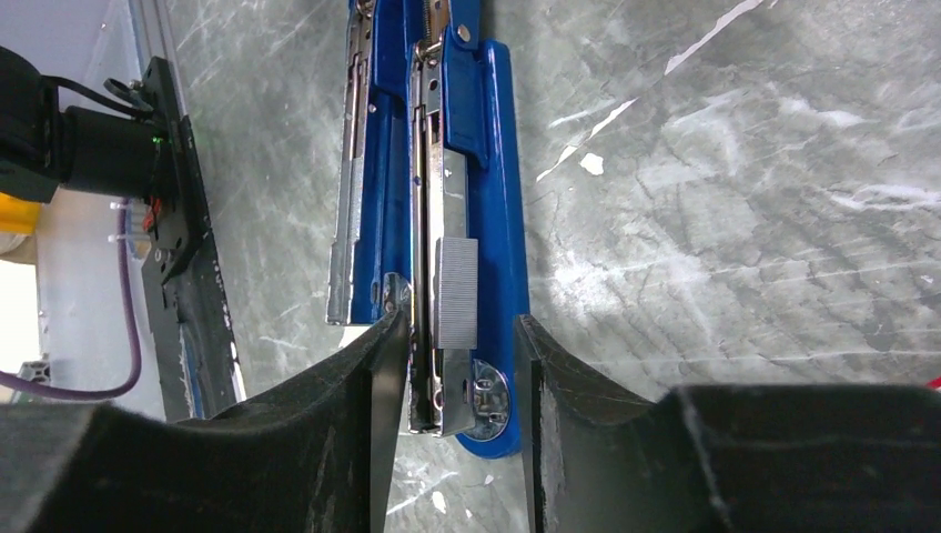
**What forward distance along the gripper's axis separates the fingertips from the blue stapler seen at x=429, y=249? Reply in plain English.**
Moving straight along its axis, the tool tip reaches the level of the blue stapler seen at x=429, y=249 after 2.5 centimetres.

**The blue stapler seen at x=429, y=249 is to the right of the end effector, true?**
no

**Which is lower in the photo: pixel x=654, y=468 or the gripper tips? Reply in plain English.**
Pixel x=654, y=468 is lower in the photo.

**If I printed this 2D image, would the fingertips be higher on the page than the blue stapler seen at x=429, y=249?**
No.

